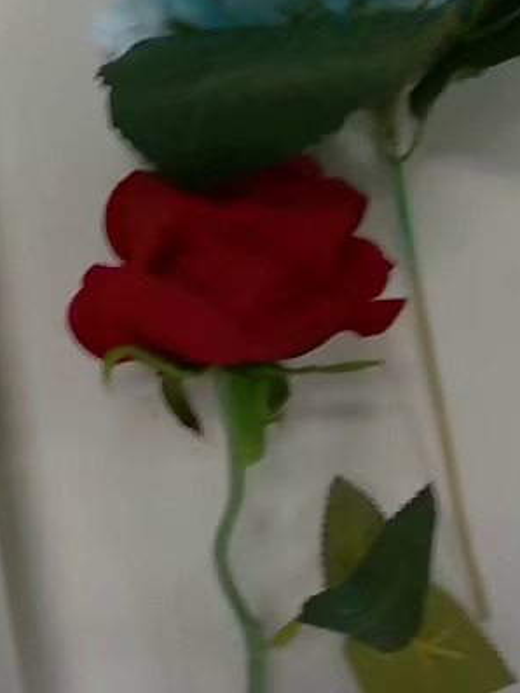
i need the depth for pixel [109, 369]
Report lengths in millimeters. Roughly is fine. 200 mm.
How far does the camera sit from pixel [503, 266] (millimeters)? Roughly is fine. 257 mm.
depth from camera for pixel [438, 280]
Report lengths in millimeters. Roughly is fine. 254 mm.
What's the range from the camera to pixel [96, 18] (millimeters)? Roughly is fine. 228 mm.
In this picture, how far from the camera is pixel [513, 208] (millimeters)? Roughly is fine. 256 mm.
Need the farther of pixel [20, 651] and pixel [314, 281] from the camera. Pixel [20, 651].
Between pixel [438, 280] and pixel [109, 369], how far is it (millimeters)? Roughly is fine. 126 mm.
